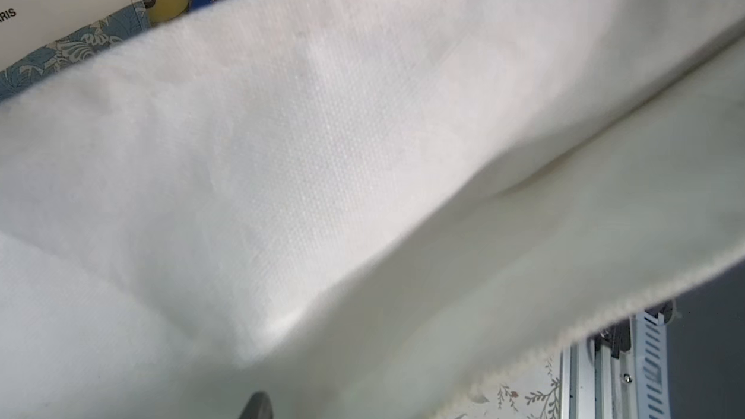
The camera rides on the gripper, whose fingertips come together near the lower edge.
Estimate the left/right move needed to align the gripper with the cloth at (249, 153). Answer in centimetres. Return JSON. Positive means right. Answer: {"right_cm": -2.0}
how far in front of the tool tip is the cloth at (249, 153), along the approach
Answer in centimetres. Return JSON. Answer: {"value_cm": 3.2}
